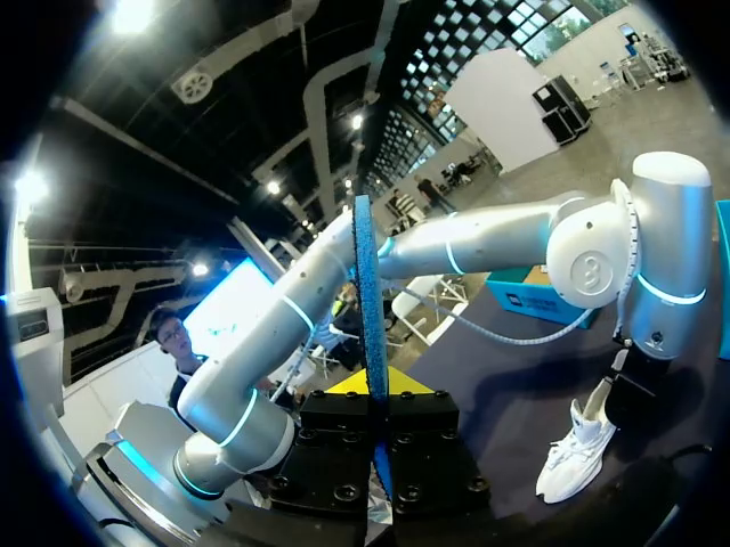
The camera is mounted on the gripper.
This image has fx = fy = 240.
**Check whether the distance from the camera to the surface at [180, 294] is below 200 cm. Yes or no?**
No

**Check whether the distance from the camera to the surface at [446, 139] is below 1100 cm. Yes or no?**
Yes

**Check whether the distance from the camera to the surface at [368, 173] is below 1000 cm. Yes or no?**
Yes

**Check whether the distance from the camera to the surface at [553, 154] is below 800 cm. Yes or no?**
Yes

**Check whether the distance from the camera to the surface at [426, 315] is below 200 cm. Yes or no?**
No

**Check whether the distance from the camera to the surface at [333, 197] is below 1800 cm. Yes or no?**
Yes

